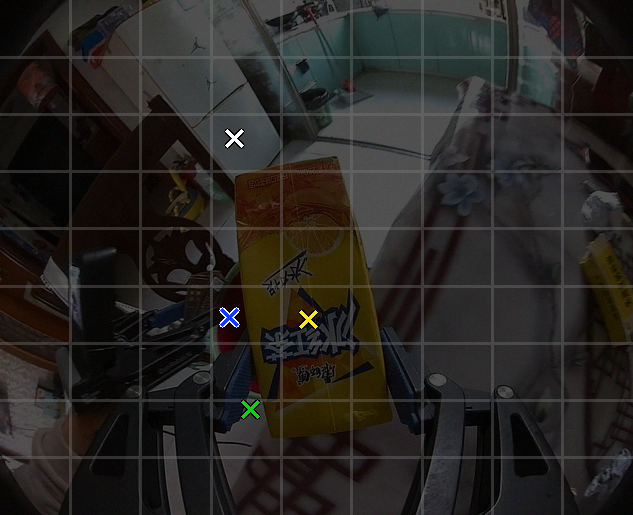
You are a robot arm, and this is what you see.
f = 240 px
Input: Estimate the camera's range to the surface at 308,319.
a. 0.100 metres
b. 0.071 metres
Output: a
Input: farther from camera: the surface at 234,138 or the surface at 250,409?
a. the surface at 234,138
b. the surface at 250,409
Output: a
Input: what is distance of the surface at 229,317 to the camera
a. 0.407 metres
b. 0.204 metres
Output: a
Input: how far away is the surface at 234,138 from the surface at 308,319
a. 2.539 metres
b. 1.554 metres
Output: b
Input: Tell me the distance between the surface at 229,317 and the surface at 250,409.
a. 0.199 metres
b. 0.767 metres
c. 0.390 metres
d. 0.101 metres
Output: b
